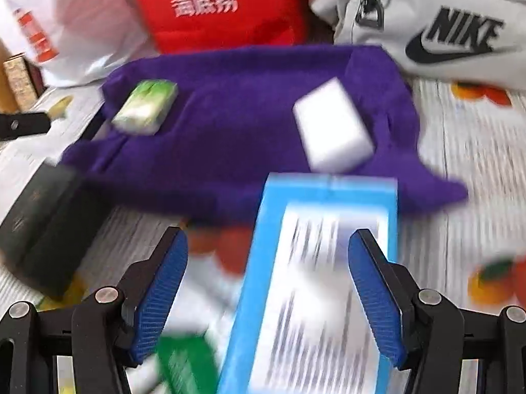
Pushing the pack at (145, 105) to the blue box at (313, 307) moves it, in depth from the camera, closer
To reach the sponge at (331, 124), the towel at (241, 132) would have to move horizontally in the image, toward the right.
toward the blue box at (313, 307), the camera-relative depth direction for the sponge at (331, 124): closer
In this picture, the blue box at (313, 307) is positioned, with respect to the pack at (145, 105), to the right.
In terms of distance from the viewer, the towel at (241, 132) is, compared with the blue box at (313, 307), farther.
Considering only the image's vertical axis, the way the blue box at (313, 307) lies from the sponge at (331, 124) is down.
